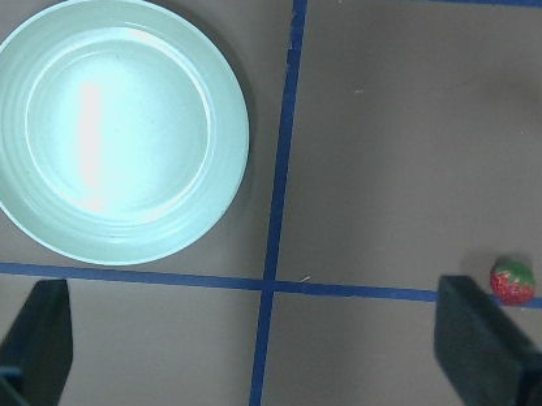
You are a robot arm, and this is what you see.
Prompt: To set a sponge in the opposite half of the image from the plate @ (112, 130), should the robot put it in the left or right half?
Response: right

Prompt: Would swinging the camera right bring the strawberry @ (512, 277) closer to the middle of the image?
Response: yes

